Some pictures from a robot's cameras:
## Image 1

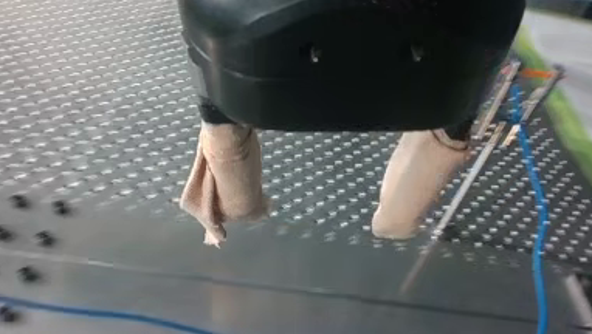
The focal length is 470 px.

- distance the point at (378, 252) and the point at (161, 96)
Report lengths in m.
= 0.27
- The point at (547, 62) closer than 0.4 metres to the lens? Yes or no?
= no
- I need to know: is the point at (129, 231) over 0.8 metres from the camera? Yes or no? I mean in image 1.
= no
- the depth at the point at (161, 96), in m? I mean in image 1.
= 0.48
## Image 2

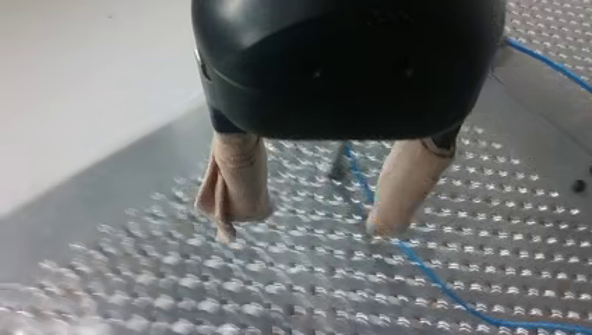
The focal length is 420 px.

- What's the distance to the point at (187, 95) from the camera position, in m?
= 0.35
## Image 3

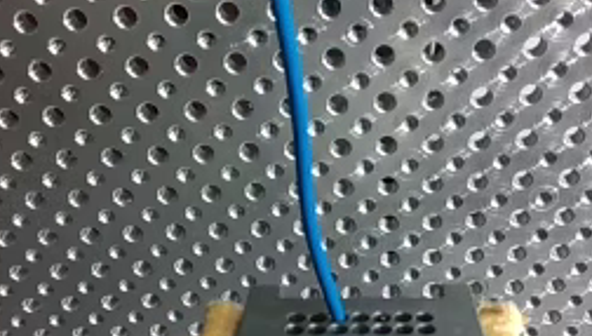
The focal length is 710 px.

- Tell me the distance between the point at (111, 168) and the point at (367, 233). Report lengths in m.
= 0.12
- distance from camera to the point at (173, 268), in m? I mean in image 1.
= 0.33
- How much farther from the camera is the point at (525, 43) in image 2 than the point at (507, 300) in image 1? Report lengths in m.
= 0.08
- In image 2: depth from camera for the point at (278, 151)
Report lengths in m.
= 0.34
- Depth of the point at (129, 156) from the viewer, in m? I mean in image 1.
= 0.41
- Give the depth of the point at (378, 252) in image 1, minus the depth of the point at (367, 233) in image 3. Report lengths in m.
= 0.05
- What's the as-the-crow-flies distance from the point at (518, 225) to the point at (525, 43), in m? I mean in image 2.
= 0.22
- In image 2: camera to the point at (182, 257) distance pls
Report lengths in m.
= 0.29
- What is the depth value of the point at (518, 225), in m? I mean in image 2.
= 0.33
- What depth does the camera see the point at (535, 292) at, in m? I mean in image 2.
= 0.31
